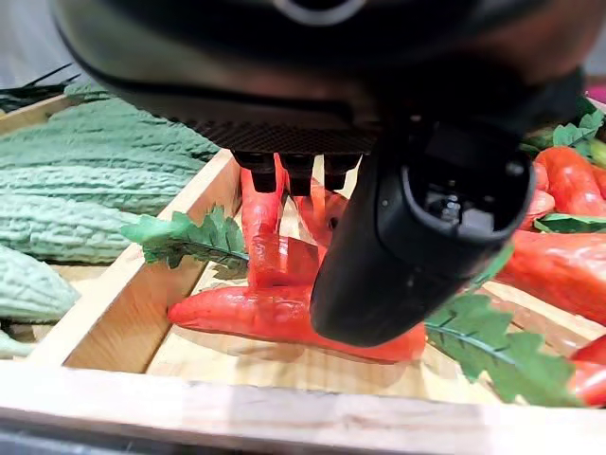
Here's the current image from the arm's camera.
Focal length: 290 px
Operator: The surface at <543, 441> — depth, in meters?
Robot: 0.079
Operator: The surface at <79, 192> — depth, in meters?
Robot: 0.226
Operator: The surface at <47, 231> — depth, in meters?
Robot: 0.188
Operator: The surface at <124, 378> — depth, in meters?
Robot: 0.096
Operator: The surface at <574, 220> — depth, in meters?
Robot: 0.201
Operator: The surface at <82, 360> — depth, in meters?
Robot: 0.110
